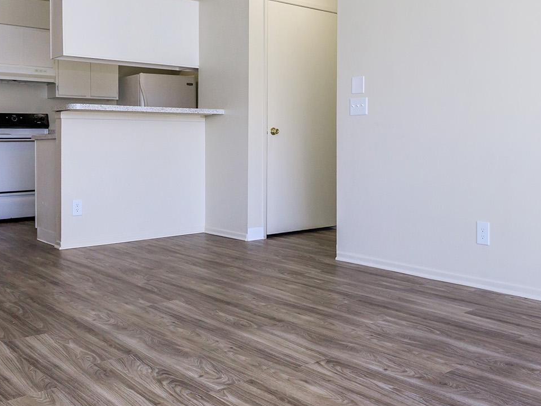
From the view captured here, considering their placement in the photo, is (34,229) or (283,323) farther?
(34,229)

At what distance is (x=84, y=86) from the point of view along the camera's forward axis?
626 cm

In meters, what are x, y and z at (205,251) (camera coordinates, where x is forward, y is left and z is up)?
(4.47, 0.43, -0.34)

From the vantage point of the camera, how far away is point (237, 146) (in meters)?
4.93

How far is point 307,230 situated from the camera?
208 inches

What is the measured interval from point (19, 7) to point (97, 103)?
4.07ft

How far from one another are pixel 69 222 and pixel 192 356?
273 centimetres

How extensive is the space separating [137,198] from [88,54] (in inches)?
45.8

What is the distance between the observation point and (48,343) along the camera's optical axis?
8.43ft

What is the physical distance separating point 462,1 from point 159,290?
2.24m

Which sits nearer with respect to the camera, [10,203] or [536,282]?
[536,282]

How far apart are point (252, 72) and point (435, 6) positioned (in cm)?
185

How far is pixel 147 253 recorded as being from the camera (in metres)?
4.47

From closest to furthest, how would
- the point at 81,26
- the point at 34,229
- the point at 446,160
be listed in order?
1. the point at 446,160
2. the point at 81,26
3. the point at 34,229

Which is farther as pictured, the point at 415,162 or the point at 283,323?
the point at 415,162

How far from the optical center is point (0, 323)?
2.88m

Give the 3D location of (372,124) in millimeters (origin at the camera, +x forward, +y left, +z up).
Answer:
(3710, -651, 496)

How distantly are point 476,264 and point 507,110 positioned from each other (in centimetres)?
84

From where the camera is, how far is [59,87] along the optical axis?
6008 millimetres

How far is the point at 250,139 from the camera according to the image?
189 inches

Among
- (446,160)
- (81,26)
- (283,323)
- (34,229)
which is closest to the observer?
(283,323)

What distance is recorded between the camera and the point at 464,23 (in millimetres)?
3087

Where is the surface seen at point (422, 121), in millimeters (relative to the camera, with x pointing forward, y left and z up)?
(3370, -884, 472)
